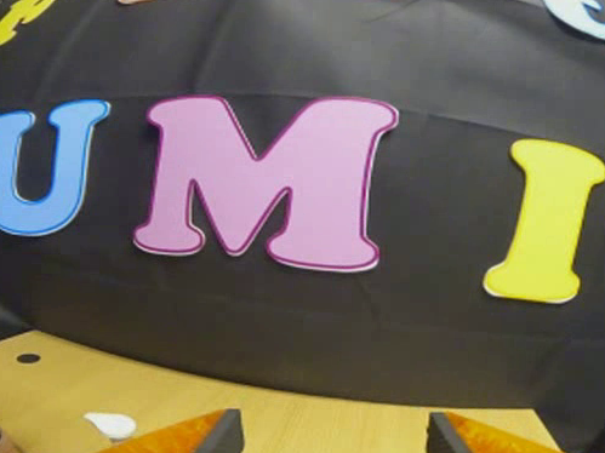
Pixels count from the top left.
Along the camera's viewing axis, point x=266, y=258 is 52.3 centimetres out.
Seen from the camera, point x=240, y=365 lies at a depth of 56.6 centimetres.
The distance between the lens and point x=424, y=397 is 52.7 centimetres.
